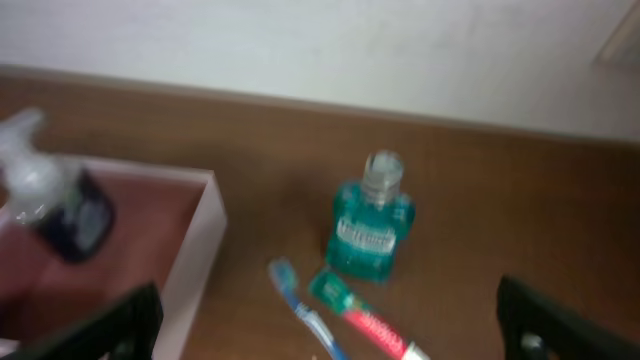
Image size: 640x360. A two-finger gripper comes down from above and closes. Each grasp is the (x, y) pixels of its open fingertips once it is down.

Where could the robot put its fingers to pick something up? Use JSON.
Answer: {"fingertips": [[339, 178], [420, 197]]}

